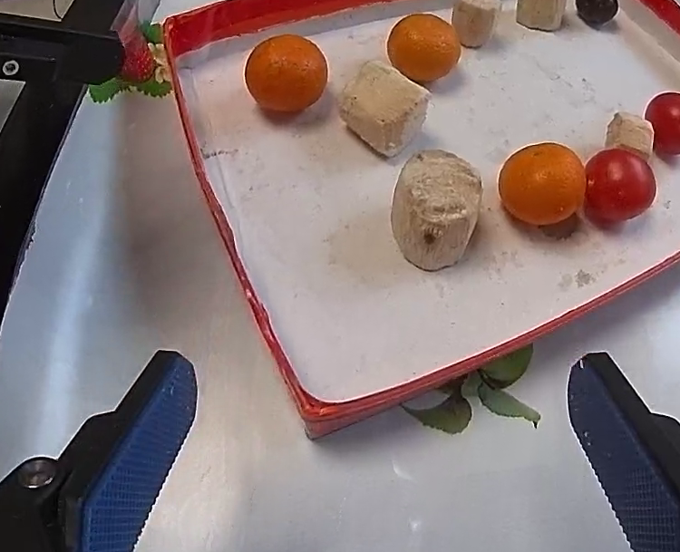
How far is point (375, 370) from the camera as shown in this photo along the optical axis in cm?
18.8

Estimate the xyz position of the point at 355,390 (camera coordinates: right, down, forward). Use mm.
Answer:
(5, 38, 185)

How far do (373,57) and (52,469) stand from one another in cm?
24.8

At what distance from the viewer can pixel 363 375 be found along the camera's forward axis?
0.614 feet

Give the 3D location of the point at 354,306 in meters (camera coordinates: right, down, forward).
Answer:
(0.005, 0.011, 0.200)

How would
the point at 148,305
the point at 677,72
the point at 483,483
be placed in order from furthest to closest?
the point at 677,72, the point at 148,305, the point at 483,483

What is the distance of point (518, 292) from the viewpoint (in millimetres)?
205

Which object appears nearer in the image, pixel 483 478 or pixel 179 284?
pixel 483 478

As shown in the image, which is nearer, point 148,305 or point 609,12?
point 148,305

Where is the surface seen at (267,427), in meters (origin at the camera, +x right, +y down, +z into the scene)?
(-0.024, 0.050, 0.178)

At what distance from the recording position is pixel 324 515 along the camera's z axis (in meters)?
0.16

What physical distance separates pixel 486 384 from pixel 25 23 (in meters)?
0.19

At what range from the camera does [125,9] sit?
251 mm

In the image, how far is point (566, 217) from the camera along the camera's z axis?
0.20 m

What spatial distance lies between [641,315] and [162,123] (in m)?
0.22

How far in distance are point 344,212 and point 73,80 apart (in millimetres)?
115

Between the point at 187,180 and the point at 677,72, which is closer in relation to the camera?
the point at 187,180

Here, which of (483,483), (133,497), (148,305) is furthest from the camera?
(148,305)

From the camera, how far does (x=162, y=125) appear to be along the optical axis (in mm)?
242

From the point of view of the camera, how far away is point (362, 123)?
0.23 metres

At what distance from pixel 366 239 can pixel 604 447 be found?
0.13 metres

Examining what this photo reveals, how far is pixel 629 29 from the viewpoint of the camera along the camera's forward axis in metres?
0.30
